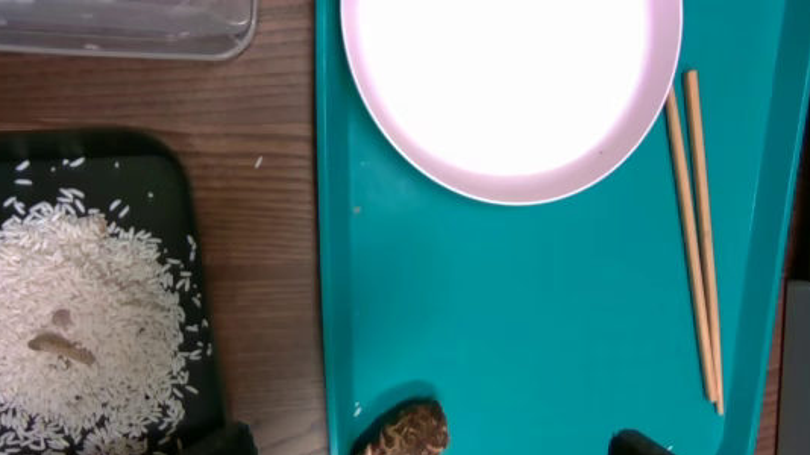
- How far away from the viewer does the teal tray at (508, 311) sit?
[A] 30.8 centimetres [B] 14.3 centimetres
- [A]
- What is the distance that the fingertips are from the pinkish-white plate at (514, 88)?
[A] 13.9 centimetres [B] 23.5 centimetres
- [B]
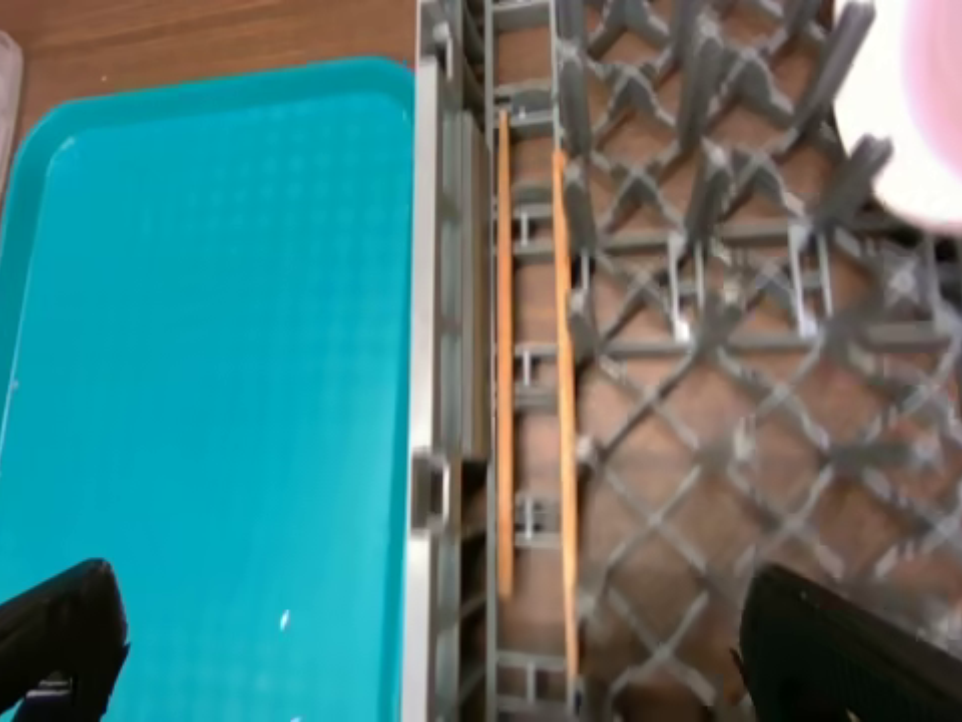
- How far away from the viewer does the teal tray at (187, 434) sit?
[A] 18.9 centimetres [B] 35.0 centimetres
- [B]
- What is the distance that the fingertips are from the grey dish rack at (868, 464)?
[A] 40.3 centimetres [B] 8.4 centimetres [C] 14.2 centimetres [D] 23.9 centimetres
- [D]
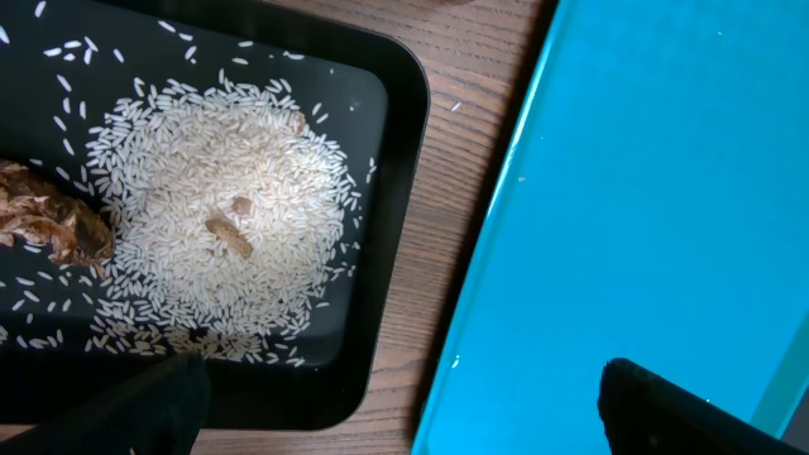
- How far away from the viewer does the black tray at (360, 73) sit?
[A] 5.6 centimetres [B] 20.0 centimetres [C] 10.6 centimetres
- [B]
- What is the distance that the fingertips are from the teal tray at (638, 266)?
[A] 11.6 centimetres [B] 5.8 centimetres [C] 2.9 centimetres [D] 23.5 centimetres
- [D]
